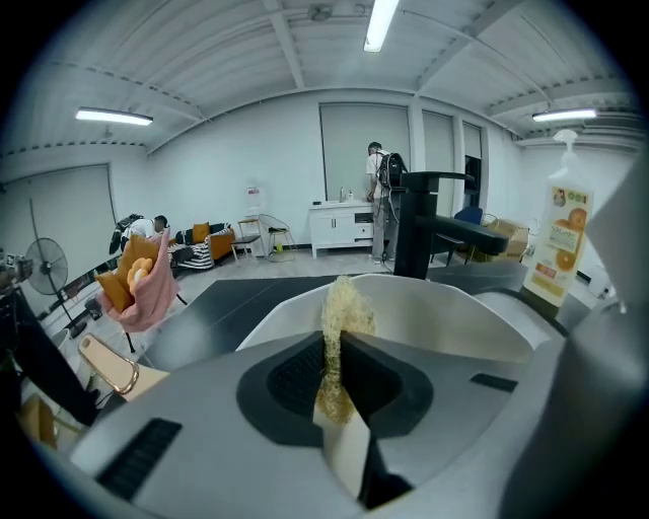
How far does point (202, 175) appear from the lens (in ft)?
7.705

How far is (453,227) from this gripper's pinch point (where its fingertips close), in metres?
0.164

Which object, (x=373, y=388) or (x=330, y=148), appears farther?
(x=330, y=148)

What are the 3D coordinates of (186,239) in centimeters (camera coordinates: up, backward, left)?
(38.7, -258.0, 302.4)

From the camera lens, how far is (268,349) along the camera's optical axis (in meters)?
0.071

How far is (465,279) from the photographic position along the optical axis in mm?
247

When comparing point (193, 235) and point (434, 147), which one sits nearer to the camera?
point (434, 147)

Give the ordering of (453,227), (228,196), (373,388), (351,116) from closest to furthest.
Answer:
(373,388) → (453,227) → (351,116) → (228,196)

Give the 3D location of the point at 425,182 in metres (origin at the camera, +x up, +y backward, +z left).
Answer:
(0.099, -0.171, -0.129)

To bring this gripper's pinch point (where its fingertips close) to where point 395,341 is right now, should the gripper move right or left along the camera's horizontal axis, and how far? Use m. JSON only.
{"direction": "right", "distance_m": 0.090}

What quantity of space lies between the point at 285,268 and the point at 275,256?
51.3 centimetres

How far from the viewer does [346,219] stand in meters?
2.234

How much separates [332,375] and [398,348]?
56 mm

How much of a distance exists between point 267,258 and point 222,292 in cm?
237.2

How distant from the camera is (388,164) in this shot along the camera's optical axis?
161.4 cm

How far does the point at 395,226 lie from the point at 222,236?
2.948m

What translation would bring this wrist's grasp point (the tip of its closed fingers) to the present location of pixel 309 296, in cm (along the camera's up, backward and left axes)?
(0.8, -6.6, 2.9)

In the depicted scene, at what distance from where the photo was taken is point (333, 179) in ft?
8.343

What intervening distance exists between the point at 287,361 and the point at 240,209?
3.167 metres

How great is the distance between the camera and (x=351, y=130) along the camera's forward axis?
2.229 metres

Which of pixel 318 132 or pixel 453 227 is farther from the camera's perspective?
pixel 318 132

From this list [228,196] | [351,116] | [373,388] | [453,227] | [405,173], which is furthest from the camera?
[228,196]

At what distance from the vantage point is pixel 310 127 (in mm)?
2159

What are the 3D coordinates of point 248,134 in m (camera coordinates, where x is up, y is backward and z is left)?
(2.248, -2.151, 1.425)

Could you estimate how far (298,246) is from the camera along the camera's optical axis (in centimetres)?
281.8

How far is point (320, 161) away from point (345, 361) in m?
2.865

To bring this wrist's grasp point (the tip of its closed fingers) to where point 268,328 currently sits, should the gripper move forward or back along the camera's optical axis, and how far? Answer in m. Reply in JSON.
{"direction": "forward", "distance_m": 0.029}
